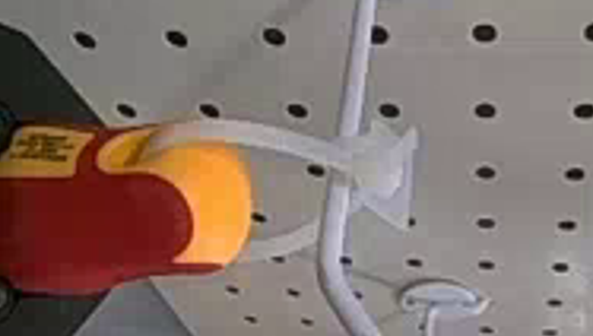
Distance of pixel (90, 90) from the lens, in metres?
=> 0.230 metres.
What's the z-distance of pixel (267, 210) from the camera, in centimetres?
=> Somewhere near 26.5 centimetres.
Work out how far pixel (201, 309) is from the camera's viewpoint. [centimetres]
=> Depth: 34.2 centimetres.
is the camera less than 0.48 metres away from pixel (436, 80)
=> yes
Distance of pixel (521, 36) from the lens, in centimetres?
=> Depth: 17.7 centimetres.
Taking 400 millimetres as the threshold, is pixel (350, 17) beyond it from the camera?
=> no
